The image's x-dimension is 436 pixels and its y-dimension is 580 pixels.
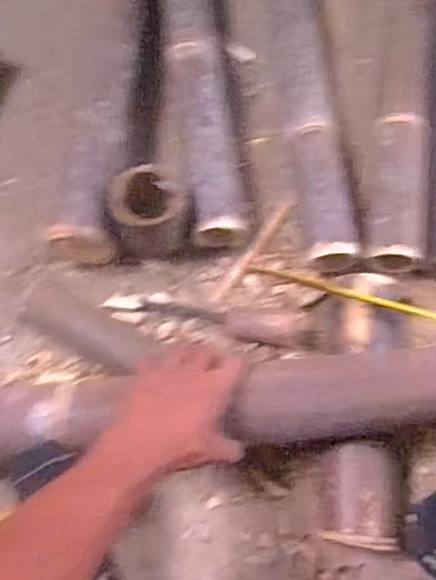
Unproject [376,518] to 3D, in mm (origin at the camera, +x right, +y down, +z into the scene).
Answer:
(152, 219, 544)

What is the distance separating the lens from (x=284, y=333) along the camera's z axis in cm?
62.5

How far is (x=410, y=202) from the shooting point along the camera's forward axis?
0.665 m

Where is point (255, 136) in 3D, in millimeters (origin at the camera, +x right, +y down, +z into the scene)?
(50, -206, 752)

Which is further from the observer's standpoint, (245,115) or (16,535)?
(245,115)

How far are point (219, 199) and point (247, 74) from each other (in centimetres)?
22.8

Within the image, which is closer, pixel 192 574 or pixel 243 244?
pixel 192 574

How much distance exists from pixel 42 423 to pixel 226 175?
355mm

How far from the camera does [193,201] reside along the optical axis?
672mm

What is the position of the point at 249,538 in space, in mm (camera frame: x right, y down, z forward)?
(34, 259, 599)

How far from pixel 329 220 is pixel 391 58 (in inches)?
9.57

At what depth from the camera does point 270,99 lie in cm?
76.7

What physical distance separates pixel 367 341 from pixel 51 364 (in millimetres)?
362

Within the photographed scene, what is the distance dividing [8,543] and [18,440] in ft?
0.806

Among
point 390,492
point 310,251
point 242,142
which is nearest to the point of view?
point 390,492

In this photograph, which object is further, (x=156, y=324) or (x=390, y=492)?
(x=156, y=324)

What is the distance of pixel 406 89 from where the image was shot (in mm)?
693

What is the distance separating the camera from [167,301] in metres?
0.690

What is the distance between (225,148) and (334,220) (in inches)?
6.91

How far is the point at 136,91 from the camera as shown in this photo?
760 mm

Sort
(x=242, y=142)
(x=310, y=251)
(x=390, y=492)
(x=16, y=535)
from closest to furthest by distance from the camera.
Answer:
(x=16, y=535)
(x=390, y=492)
(x=310, y=251)
(x=242, y=142)

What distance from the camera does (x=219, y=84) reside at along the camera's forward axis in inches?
29.43

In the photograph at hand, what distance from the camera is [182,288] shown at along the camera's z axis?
0.699 metres
